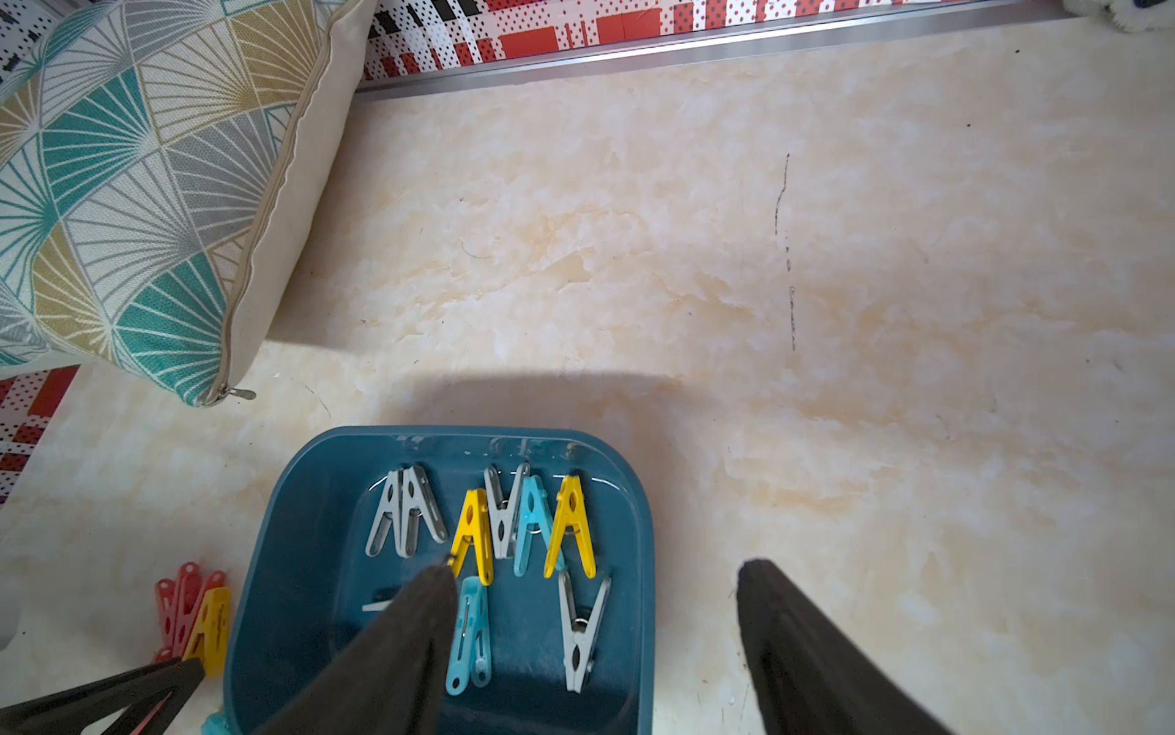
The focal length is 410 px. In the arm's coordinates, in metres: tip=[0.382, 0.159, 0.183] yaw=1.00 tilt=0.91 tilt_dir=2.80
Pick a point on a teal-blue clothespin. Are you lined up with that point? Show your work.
Teal-blue clothespin: at (471, 634)
Going straight down, the gripper lands at: (668, 573)
Gap right in the picture: about -0.122 m
Gap up in the picture: about -0.033 m
Picture right, in the arm's axes = (cos(yaw), sin(yaw)) = (cos(1.00), sin(1.00)) = (0.540, 0.841)
Picture up, in the arm's axes = (-sin(yaw), cos(yaw)) = (-0.841, 0.540)
Move = gap right * picture right + gap up * picture up = -0.122 * (0.540, 0.841) + (-0.033) * (-0.841, 0.540) = (-0.038, -0.120) m
Target = tip + move = (0.382, 0.159) + (-0.038, -0.120) = (0.344, 0.039) m
Length of the move = sqrt((-0.038)^2 + (-0.120)^2) = 0.126 m
Lined up (within 0.02 m)? 0.126 >= 0.02, so no
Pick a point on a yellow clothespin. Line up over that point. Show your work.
Yellow clothespin: at (569, 514)
Going straight down, the gripper lands at: (668, 573)
Gap right in the picture: about -0.056 m
Gap up in the picture: about 0.030 m
Picture right, in the arm's axes = (cos(yaw), sin(yaw)) = (cos(1.00), sin(1.00)) = (0.540, 0.841)
Picture up, in the arm's axes = (-sin(yaw), cos(yaw)) = (-0.841, 0.540)
Move = gap right * picture right + gap up * picture up = -0.056 * (0.540, 0.841) + 0.030 * (-0.841, 0.540) = (-0.055, -0.031) m
Target = tip + move = (0.382, 0.159) + (-0.055, -0.031) = (0.327, 0.128) m
Length of the move = sqrt((-0.055)^2 + (-0.031)^2) = 0.063 m
Lined up before the move (within 0.02 m)? 0.063 >= 0.02, so no
